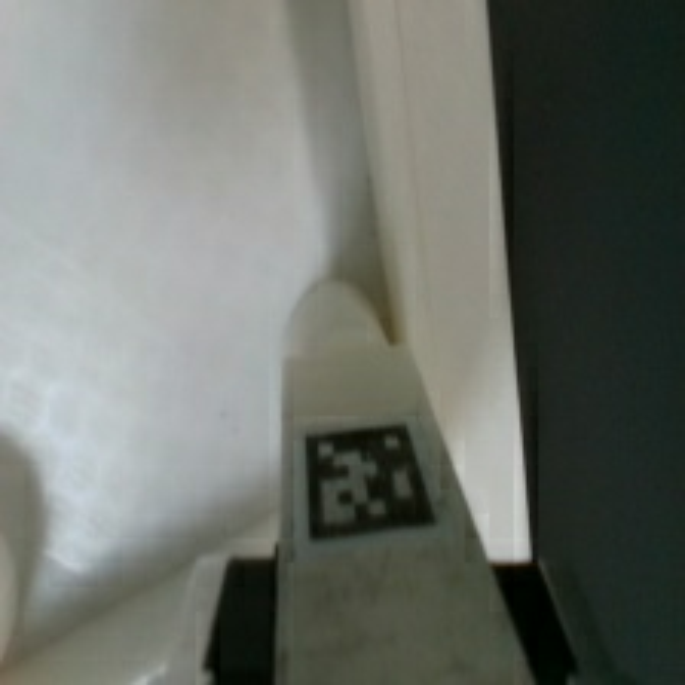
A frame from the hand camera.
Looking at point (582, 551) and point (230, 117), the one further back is point (582, 551).
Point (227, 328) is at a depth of 0.142 metres.
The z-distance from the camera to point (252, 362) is 0.145 metres.
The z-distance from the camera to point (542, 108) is 0.145 metres.
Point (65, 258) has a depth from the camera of 0.132 metres.
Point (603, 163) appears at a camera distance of 0.152 metres.
